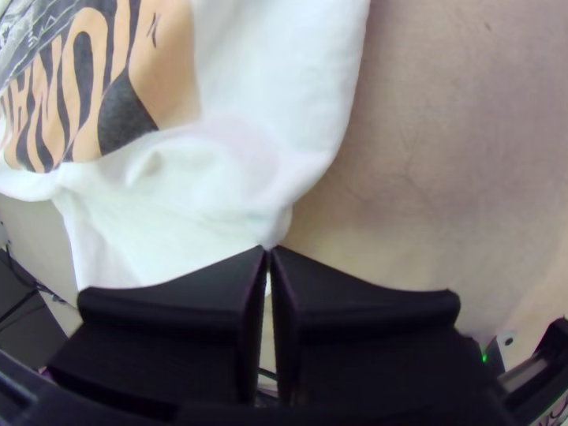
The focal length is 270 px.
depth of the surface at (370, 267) approx. 13.3 cm
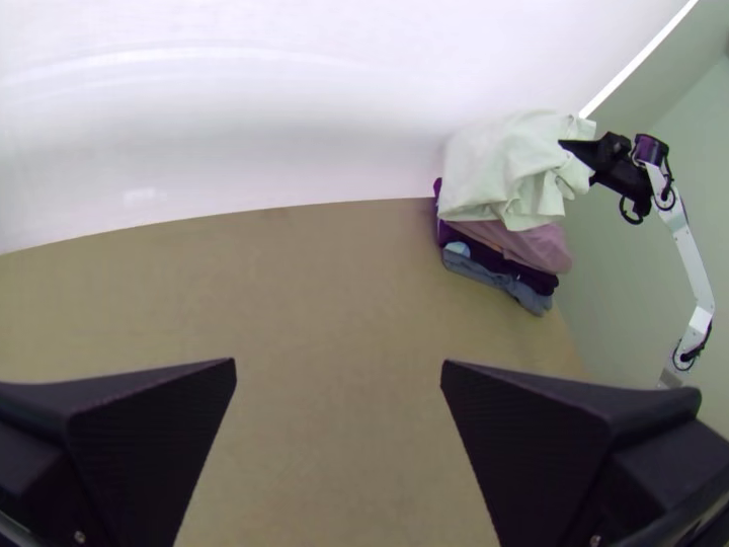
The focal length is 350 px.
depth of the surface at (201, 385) approx. 7.9 cm
